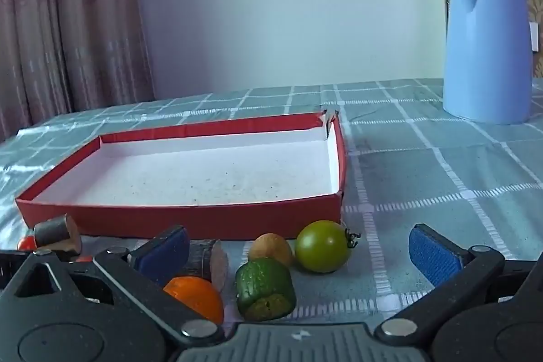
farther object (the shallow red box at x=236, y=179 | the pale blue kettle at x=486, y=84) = the pale blue kettle
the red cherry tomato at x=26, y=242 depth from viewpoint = 21.1 cm
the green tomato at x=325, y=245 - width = 3.3 cm
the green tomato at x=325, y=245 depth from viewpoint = 19.4 cm
